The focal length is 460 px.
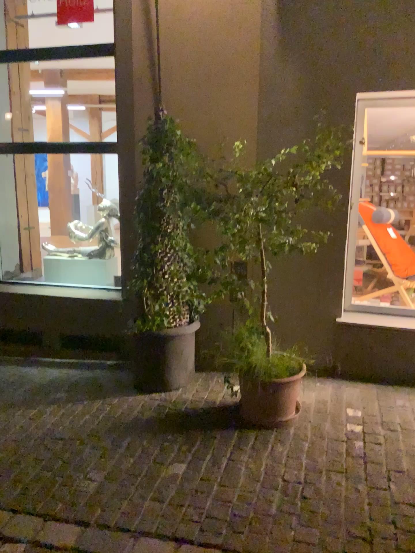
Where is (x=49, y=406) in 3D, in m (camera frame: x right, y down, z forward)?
(-1.16, 1.00, 3.40)

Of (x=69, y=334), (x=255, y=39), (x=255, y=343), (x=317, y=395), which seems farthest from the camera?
(x=69, y=334)

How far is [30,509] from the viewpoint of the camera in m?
2.35

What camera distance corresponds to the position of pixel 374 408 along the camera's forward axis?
10.6ft

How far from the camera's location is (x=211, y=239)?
3295 millimetres

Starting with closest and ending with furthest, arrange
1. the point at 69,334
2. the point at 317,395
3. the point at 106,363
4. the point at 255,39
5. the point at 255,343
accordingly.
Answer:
the point at 255,343 → the point at 317,395 → the point at 255,39 → the point at 106,363 → the point at 69,334

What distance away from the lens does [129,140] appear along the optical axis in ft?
13.2

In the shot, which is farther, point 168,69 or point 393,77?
point 168,69

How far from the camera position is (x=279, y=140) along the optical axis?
12.0 ft

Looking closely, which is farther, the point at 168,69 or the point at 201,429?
the point at 168,69

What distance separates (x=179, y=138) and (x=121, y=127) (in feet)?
2.79

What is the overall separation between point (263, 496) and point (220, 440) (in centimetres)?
58

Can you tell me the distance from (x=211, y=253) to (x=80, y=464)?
1555 millimetres

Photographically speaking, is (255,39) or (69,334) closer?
(255,39)

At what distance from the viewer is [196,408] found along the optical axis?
124 inches

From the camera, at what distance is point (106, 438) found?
9.68 ft

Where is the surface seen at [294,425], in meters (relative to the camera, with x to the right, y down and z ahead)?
(0.57, 1.02, 3.03)

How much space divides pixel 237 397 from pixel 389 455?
97 cm

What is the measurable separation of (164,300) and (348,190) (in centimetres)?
160

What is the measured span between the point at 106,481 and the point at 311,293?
216cm

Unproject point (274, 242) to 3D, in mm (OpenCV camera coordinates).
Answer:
(367, -154, 2486)

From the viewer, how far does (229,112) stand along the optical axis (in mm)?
3756

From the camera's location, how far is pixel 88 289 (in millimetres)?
4496
